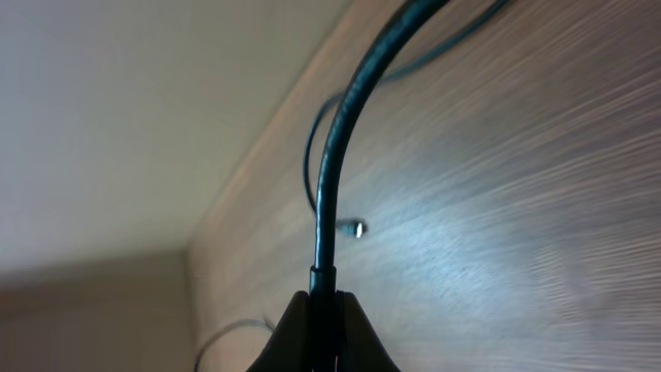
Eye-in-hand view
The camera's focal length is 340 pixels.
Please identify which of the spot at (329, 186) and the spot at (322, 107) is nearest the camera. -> spot at (329, 186)
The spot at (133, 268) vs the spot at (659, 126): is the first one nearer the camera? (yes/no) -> no
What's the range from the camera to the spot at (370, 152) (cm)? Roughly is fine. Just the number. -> 33
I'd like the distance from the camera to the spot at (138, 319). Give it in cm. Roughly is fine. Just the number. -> 99
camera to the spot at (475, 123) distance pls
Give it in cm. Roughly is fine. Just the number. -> 24
